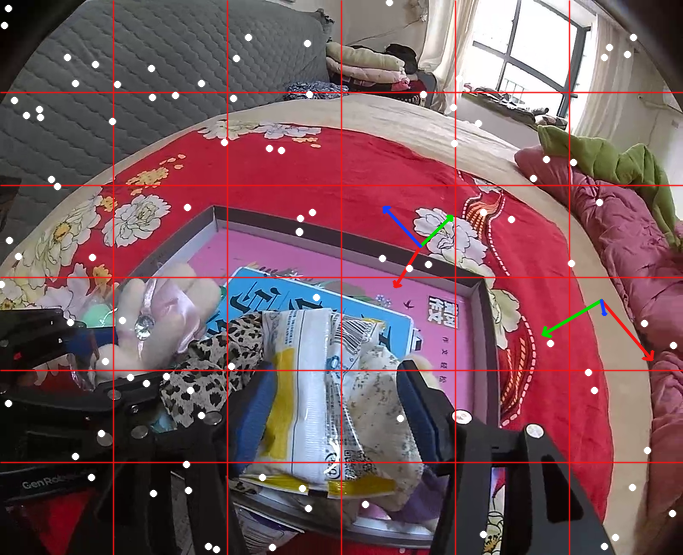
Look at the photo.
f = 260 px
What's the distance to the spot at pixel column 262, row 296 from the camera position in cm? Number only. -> 22
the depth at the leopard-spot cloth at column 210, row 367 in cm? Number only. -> 12
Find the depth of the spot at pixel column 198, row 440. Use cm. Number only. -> 6
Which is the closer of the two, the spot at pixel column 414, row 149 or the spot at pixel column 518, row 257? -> spot at pixel column 518, row 257
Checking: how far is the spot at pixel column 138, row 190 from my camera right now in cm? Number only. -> 30
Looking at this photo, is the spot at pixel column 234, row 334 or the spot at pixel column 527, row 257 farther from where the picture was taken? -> spot at pixel column 527, row 257
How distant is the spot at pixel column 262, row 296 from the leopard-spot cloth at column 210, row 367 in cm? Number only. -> 11
